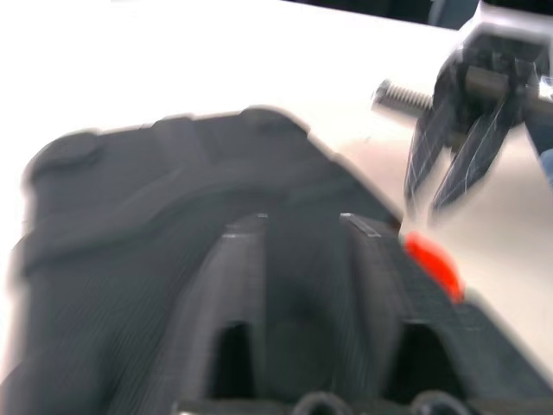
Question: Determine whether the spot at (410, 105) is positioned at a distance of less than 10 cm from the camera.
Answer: No.

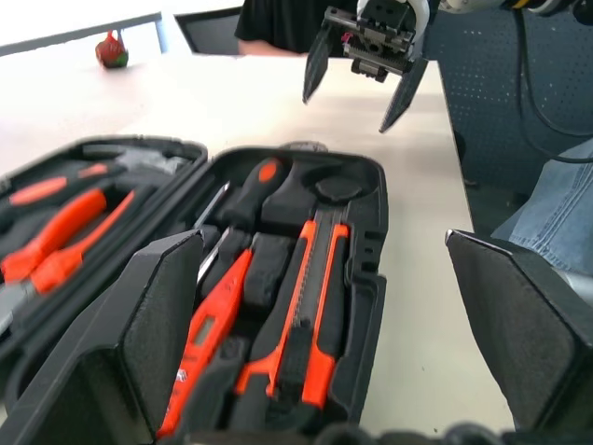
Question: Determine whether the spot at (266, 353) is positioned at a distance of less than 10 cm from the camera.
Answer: No.

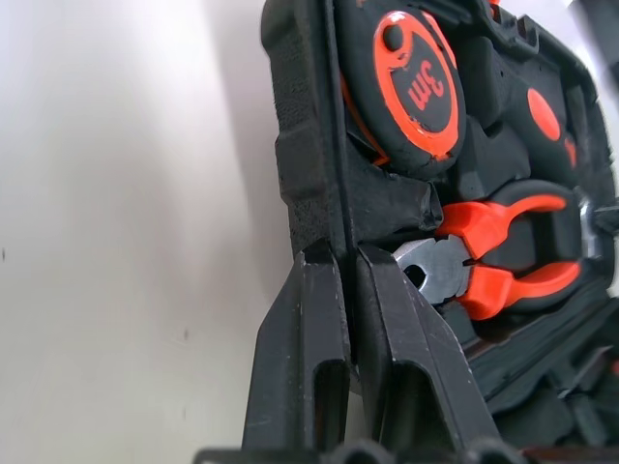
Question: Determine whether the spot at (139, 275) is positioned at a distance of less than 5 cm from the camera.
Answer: No.

